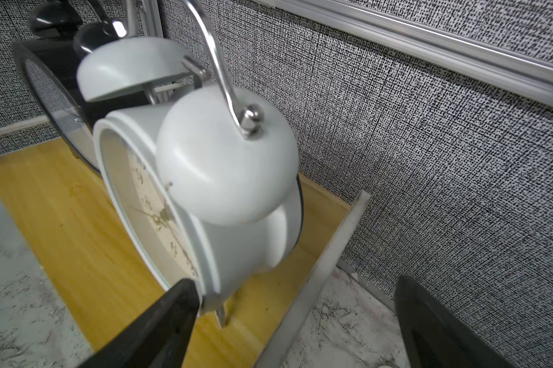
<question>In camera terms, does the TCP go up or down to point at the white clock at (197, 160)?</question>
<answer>In the wrist camera frame, the gripper points at the white clock at (197, 160) by going up.</answer>
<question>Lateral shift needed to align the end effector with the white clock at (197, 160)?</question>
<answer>Measured sideways from the fingers, the position of the white clock at (197, 160) is 0.030 m left.</answer>
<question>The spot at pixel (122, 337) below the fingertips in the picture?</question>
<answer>Yes.</answer>
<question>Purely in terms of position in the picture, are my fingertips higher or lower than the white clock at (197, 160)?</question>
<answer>The fingertips are lower in the picture.</answer>
